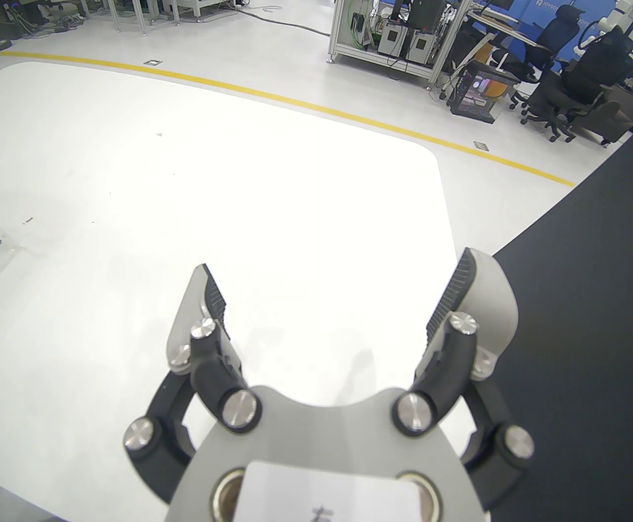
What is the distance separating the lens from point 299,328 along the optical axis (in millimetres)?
231

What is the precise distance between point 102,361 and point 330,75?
2.935 m

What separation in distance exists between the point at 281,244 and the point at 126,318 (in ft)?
0.560

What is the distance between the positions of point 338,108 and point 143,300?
7.291 ft

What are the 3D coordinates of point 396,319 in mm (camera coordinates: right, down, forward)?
(83, 78, 253)

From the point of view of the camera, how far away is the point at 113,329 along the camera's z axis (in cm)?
20.0

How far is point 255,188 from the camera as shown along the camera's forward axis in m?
0.335

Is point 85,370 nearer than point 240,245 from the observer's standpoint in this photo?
Yes

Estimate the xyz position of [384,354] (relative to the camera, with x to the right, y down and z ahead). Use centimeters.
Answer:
(6.3, 10.6, 22.9)

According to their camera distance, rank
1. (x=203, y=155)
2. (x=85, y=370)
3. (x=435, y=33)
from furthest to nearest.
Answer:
1. (x=435, y=33)
2. (x=203, y=155)
3. (x=85, y=370)

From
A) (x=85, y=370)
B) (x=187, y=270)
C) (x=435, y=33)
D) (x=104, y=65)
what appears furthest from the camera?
(x=435, y=33)

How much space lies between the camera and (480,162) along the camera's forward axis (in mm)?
1907

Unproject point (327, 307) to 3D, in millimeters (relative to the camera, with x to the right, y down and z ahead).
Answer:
(8, 64, 249)

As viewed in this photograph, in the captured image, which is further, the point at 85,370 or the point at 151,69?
the point at 151,69

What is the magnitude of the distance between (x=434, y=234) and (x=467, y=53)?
10.276 feet

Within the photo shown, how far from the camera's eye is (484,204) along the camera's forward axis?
159.6 cm

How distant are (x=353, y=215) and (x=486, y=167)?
6.886 feet

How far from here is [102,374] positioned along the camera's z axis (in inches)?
7.01

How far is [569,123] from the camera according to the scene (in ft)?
8.014

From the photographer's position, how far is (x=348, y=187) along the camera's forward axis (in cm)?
37.0

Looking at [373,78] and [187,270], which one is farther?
[373,78]

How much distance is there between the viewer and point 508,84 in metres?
2.192

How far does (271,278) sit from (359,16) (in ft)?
10.665
